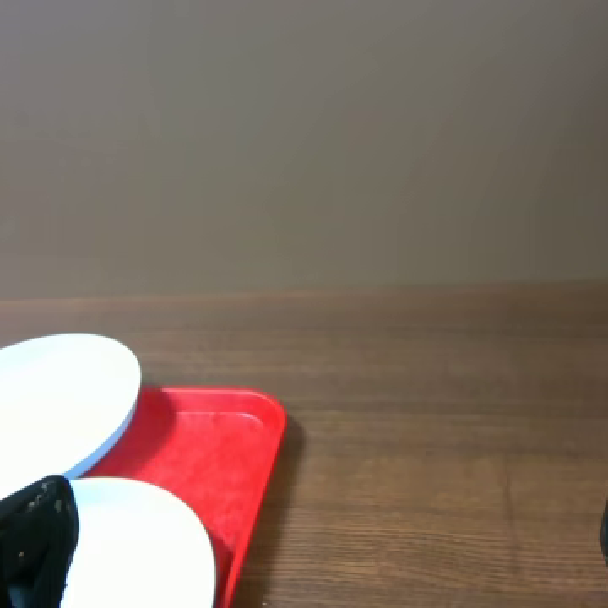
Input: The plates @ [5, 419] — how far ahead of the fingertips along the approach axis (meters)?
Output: 0.275 m
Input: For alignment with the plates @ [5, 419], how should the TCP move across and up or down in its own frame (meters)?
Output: 0.263 m to the left / 0.189 m down
